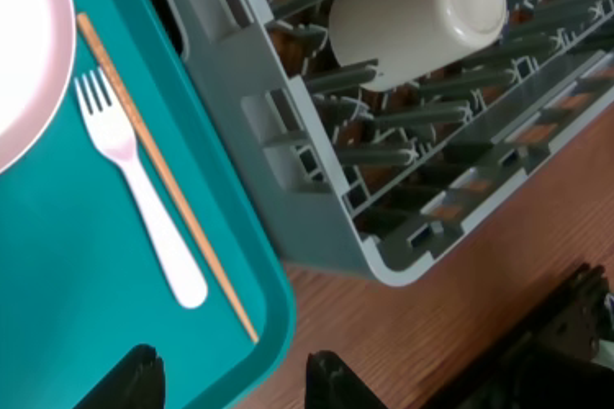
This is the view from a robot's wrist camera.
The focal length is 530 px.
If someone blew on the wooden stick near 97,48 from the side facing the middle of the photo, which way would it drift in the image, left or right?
left
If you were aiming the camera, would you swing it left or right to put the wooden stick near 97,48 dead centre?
left
